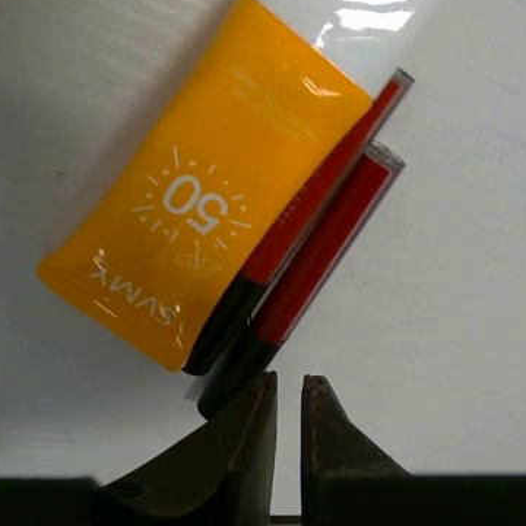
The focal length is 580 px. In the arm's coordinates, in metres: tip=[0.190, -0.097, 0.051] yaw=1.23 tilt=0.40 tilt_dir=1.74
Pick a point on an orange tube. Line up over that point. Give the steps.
Orange tube: at (205, 215)
Spot straight below the gripper: (257, 315)
Offset right in the picture ≈ -0.013 m
Offset up in the picture ≈ 0.042 m
Picture right, in the arm's axes = (cos(yaw), sin(yaw)) = (cos(1.23), sin(1.23)) = (0.334, 0.942)
Picture up, in the arm's axes = (-sin(yaw), cos(yaw)) = (-0.942, 0.334)
Move = offset right * picture right + offset up * picture up = -0.013 * (0.334, 0.942) + 0.042 * (-0.942, 0.334) = (-0.044, 0.002) m
Target = tip + move = (0.190, -0.097) + (-0.044, 0.002) = (0.146, -0.095) m
Distance to move = sqrt((-0.044)^2 + 0.002^2) = 0.044 m
Lined up before the move (within 0.02 m)? 0.044 >= 0.02, so no
